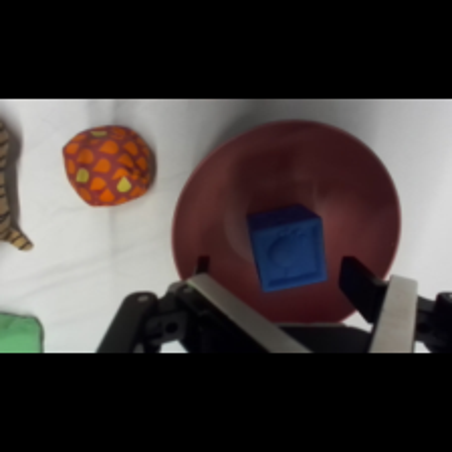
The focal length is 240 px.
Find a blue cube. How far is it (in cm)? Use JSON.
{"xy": [287, 247], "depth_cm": 19.9}
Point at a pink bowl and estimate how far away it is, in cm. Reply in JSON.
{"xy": [348, 166], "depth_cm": 19.8}
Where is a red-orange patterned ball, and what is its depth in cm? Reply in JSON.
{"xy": [107, 164], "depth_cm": 17.5}
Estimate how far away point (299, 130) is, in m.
0.18
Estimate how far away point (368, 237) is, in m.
0.21
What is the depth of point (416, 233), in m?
0.25
